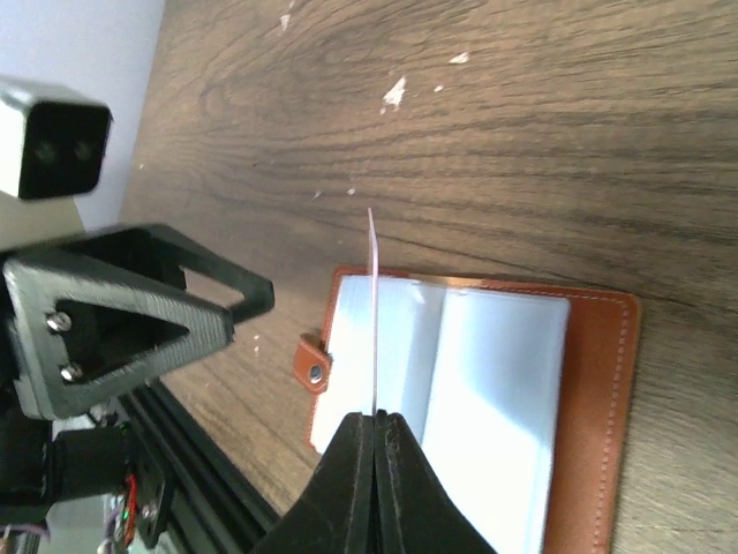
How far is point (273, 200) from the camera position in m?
0.326

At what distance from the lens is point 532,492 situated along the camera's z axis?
150mm

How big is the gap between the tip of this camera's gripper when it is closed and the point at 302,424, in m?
0.185

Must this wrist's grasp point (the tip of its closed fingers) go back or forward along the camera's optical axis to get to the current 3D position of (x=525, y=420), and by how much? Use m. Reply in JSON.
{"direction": "forward", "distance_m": 0.061}

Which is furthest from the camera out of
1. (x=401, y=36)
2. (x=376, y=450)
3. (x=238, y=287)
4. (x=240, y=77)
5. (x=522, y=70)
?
(x=240, y=77)

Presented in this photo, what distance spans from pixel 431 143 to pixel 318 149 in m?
0.096

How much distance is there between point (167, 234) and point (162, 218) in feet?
0.988

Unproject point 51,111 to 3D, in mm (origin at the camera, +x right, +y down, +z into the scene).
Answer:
(-121, -64, 171)

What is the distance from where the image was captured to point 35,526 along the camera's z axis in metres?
0.666

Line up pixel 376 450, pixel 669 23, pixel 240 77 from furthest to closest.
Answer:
pixel 240 77 > pixel 669 23 > pixel 376 450

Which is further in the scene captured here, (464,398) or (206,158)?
(206,158)

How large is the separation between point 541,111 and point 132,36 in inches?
26.10

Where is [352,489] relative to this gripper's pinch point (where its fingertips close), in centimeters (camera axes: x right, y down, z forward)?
(-0.4, -0.4, -3.1)

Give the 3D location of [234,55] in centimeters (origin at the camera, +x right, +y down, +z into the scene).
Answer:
(-12.2, -20.3, 41.1)

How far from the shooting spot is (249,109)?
0.373m

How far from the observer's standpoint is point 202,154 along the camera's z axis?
0.435 m

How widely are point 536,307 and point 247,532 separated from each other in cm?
25.2

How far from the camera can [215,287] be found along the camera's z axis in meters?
0.379

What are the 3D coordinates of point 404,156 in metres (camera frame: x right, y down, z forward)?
(0.020, -0.063, 0.237)

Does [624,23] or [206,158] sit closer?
[624,23]

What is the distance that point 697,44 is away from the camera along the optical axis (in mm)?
146

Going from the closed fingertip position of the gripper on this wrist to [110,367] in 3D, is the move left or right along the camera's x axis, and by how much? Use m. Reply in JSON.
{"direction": "left", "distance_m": 0.105}

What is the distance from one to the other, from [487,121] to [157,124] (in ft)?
1.588

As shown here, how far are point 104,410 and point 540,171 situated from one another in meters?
0.507

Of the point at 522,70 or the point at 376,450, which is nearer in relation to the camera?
the point at 376,450

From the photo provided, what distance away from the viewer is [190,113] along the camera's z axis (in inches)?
18.63

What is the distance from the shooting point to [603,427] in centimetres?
14.8
